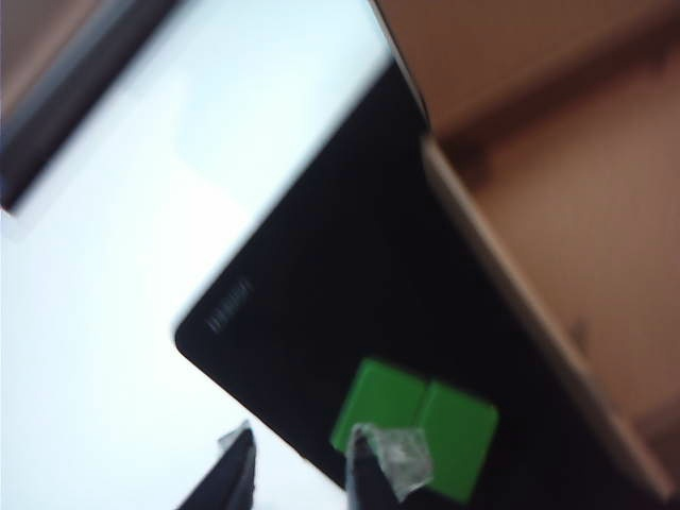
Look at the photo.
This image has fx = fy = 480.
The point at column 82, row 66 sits 361 millimetres from the camera.
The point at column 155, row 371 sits 298 millimetres from the camera.
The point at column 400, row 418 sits 221 millimetres from the camera.
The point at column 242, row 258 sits 300 millimetres from the camera.
